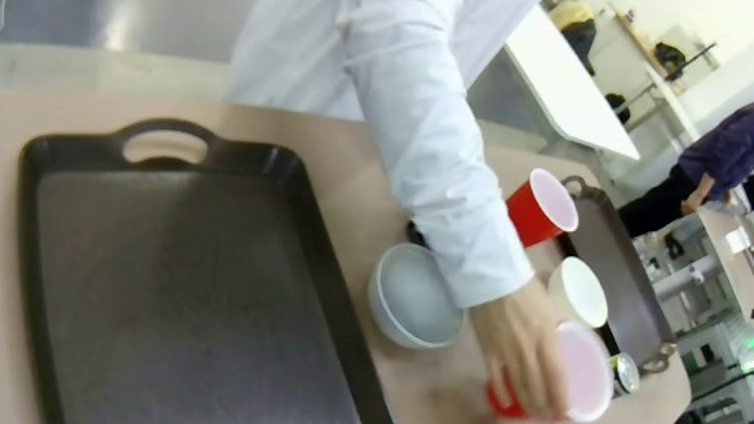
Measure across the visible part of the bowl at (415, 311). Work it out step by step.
Actual size ≈ 11.0 cm
Edges: (384, 253), (437, 347)
Size in the image = √((437 - 384)² + (347 - 253)²) = 108 px
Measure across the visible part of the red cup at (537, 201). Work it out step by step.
Actual size ≈ 8.4 cm
Edges: (528, 180), (554, 236)
Size in the image = √((554 - 528)² + (236 - 180)²) = 62 px
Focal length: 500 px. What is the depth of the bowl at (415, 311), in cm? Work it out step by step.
Depth = focal length × actual size / size in the image = 500 × 11.0 / 108 = 50.9 cm
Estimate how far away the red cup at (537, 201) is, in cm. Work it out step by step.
Depth = focal length × actual size / size in the image = 500 × 8.4 / 62 = 67.7 cm
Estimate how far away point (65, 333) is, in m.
0.310
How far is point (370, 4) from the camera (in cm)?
42.1
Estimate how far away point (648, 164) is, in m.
3.488
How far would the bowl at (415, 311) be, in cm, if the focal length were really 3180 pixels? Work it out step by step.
Depth = focal length × actual size / size in the image = 3180 × 11.0 / 108 = 323.9 cm
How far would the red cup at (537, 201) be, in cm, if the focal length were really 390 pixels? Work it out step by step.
Depth = focal length × actual size / size in the image = 390 × 8.4 / 62 = 52.8 cm
